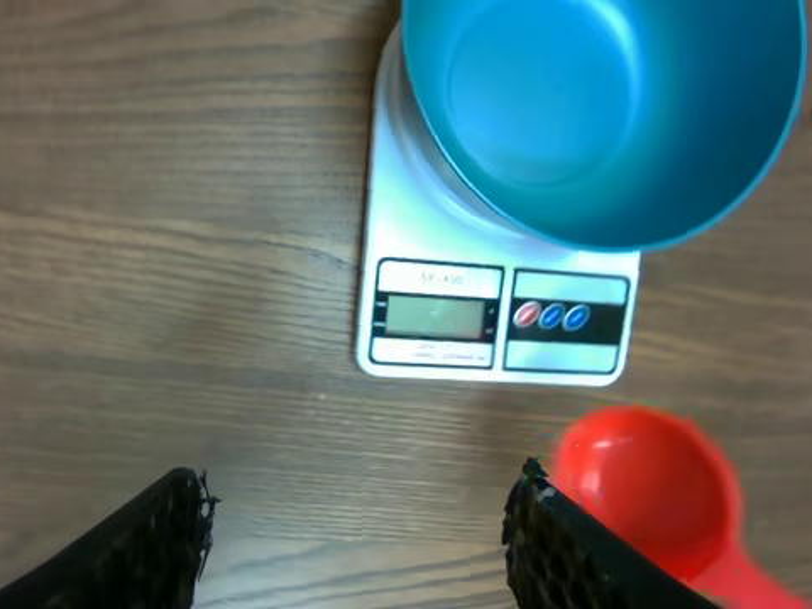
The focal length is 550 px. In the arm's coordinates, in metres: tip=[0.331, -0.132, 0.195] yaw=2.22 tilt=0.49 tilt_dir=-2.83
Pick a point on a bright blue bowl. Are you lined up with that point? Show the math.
Bright blue bowl: pixel (608, 104)
Going straight down, the gripper lands at: (295, 370)
Gap right in the picture ≈ 0.152 m
Gap up in the picture ≈ 0.139 m
Picture right, in the arm's axes = (cos(yaw), sin(yaw)) = (cos(2.22), sin(2.22)) = (-0.605, 0.797)
Picture up, in the arm's axes = (-sin(yaw), cos(yaw)) = (-0.797, -0.605)
Move = gap right * picture right + gap up * picture up = 0.152 * (-0.605, 0.797) + 0.139 * (-0.797, -0.605) = (-0.203, 0.037) m
Target = tip + move = (0.331, -0.132) + (-0.203, 0.037) = (0.128, -0.095) m
Distance to move = sqrt((-0.203)^2 + 0.037^2) = 0.206 m
Lined up (within 0.02 m)? 0.206 >= 0.02, so no
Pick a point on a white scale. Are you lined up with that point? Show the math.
White scale: pixel (491, 305)
Going straight down, the gripper lands at: (295, 370)
Gap right in the picture ≈ 0.100 m
Gap up in the picture ≈ 0.036 m
Picture right, in the arm's axes = (cos(yaw), sin(yaw)) = (cos(2.22), sin(2.22)) = (-0.605, 0.797)
Picture up, in the arm's axes = (-sin(yaw), cos(yaw)) = (-0.797, -0.605)
Move = gap right * picture right + gap up * picture up = 0.100 * (-0.605, 0.797) + 0.036 * (-0.797, -0.605) = (-0.089, 0.058) m
Target = tip + move = (0.331, -0.132) + (-0.089, 0.058) = (0.242, -0.074) m
Distance to move = sqrt((-0.089)^2 + 0.058^2) = 0.106 m
Lined up (within 0.02 m)? 0.106 >= 0.02, so no
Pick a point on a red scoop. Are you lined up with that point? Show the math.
Red scoop: pixel (641, 467)
Going straight down, the gripper lands at: (295, 370)
Gap right in the picture ≈ 0.129 m
Gap up in the picture ≈ -0.027 m
Picture right, in the arm's axes = (cos(yaw), sin(yaw)) = (cos(2.22), sin(2.22)) = (-0.605, 0.797)
Picture up, in the arm's axes = (-sin(yaw), cos(yaw)) = (-0.797, -0.605)
Move = gap right * picture right + gap up * picture up = 0.129 * (-0.605, 0.797) + (-0.027) * (-0.797, -0.605) = (-0.057, 0.119) m
Target = tip + move = (0.331, -0.132) + (-0.057, 0.119) = (0.274, -0.013) m
Distance to move = sqrt((-0.057)^2 + 0.119^2) = 0.132 m
Lined up (within 0.02 m)? 0.132 >= 0.02, so no
